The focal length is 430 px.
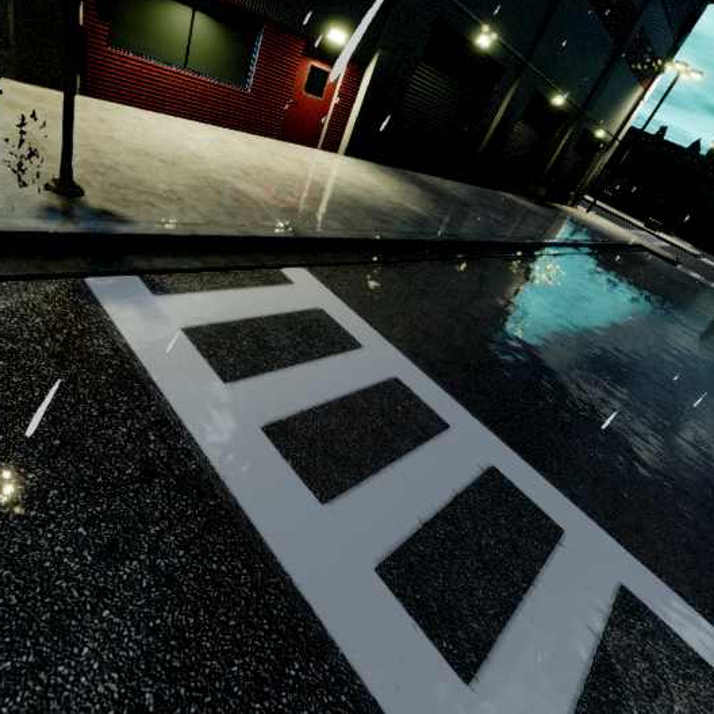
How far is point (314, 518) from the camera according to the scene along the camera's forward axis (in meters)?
3.17

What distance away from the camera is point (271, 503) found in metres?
3.13

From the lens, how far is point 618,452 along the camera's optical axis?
5.51 metres

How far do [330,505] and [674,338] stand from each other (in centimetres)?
1216

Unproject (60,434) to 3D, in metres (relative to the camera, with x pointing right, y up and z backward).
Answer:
(-1.96, -0.51, -2.97)

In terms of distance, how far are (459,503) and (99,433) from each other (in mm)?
2855

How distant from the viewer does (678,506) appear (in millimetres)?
5030

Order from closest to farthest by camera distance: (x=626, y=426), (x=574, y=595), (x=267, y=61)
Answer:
(x=574, y=595)
(x=626, y=426)
(x=267, y=61)

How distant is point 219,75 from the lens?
31.5 feet

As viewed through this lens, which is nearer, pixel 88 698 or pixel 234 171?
pixel 88 698

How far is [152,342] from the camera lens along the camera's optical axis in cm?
396

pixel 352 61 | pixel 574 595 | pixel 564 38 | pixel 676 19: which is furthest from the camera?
pixel 676 19

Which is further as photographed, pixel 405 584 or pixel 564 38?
pixel 564 38

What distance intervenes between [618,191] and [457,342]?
6401 cm

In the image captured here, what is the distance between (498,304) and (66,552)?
7.54m

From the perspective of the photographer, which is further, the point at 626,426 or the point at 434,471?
the point at 626,426

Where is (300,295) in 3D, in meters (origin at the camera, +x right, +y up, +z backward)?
(-0.73, 0.82, -5.67)

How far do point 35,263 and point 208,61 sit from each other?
7591mm

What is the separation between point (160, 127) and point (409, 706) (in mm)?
9514

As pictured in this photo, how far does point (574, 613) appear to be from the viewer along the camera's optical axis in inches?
131

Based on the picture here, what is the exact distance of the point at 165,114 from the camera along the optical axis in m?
9.30

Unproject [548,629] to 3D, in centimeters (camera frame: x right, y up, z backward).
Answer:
(137, -194, -315)

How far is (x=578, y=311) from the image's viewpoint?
32.9 feet
